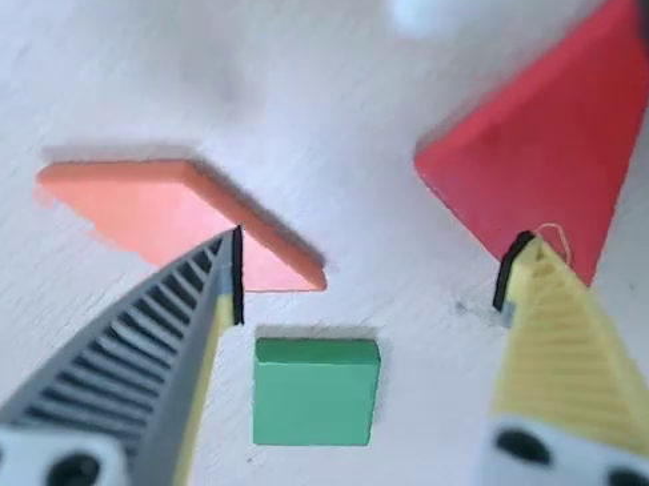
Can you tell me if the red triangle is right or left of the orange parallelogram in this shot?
right
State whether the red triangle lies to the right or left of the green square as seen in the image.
right
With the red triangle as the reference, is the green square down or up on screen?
down
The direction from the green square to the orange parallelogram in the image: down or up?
up
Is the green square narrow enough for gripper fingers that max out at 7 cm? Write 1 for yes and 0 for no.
1
